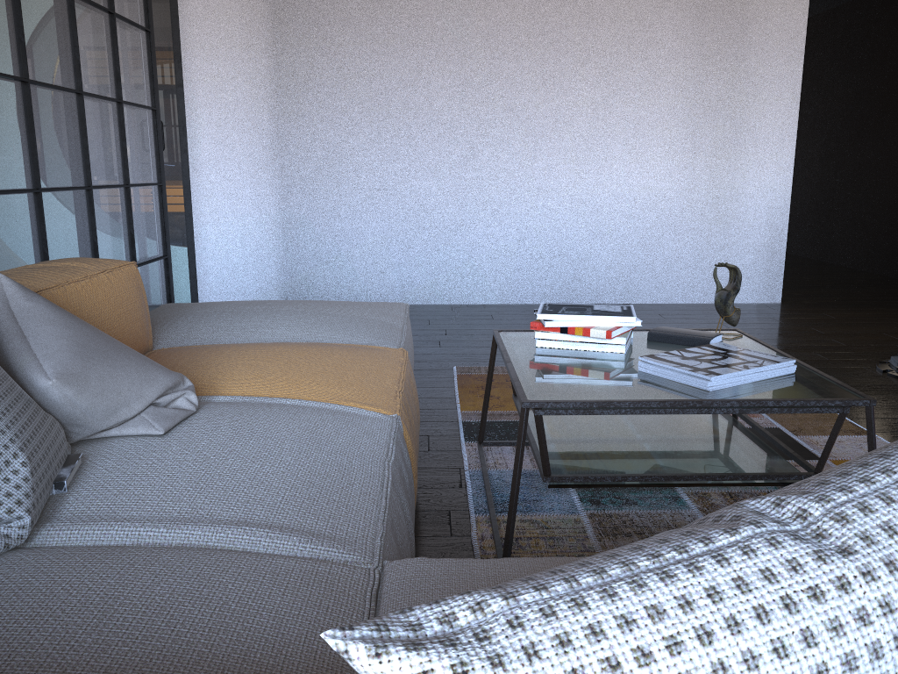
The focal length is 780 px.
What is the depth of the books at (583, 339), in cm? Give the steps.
Edge pixels: (534, 337), (629, 337)
True span ~ 26.9 cm
Span in pixels = 629 - 534 = 95 px
Depth = focal length * true span / span in pixels = 780 * 26.9 / 95 = 220.9 cm
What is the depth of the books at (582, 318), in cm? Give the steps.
Edge pixels: (536, 318), (637, 317)
True span ~ 28.5 cm
Span in pixels = sqrt((637 - 536)**2 + (318 - 317)**2) = 101 px
Depth = focal length * true span / span in pixels = 780 * 28.5 / 101 = 220.1 cm
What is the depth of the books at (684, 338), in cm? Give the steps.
Edge pixels: (647, 334), (721, 340)
True span ~ 21.2 cm
Span in pixels = sqrt((721 - 647)**2 + (340 - 334)**2) = 74 px
Depth = focal length * true span / span in pixels = 780 * 21.2 / 74 = 223.5 cm
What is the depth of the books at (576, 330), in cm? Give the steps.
Edge pixels: (530, 322), (632, 328)
True span ~ 28.6 cm
Span in pixels = sqrt((632 - 530)**2 + (328 - 322)**2) = 102 px
Depth = focal length * true span / span in pixels = 780 * 28.6 / 102 = 218.7 cm
